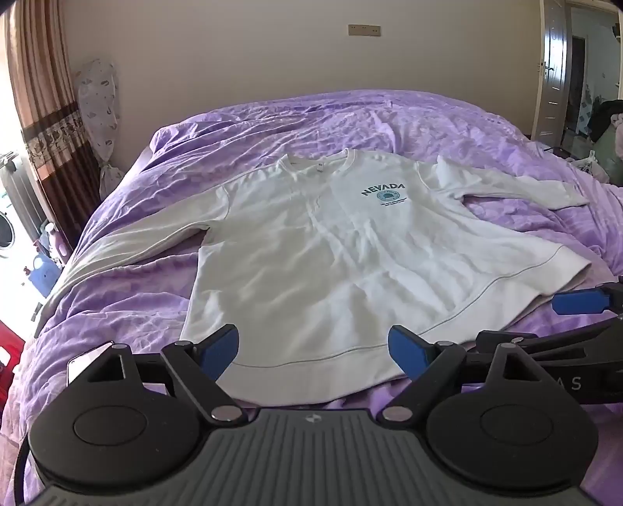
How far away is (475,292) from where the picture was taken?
0.902 ft

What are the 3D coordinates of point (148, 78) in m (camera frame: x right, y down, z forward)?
(-1.161, -1.288, 1.523)

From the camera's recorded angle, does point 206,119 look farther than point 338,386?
Yes

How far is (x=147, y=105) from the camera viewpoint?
5.392 ft

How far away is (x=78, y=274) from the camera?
1.196 feet

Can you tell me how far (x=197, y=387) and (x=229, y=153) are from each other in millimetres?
782

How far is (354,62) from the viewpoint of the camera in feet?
5.88

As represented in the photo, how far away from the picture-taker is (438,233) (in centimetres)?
45.3

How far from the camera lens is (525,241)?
318 millimetres

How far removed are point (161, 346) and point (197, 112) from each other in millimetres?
2050

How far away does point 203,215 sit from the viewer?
0.56 meters

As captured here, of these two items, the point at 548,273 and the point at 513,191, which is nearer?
the point at 548,273

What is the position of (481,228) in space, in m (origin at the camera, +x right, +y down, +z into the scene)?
(0.292, -0.054, 0.438)

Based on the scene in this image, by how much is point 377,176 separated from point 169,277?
19.28 inches

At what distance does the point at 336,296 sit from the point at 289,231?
18.2 cm

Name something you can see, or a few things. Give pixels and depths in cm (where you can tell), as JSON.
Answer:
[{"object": "white long-sleeved sweatshirt", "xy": [312, 249], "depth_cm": 45.6}, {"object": "phone", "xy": [88, 360]}, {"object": "purple bedspread", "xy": [351, 121], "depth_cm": 96.9}, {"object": "curtain", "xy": [43, 97]}, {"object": "door", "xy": [553, 74]}]

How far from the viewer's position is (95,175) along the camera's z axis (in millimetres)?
1551

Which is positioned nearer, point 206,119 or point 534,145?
point 534,145
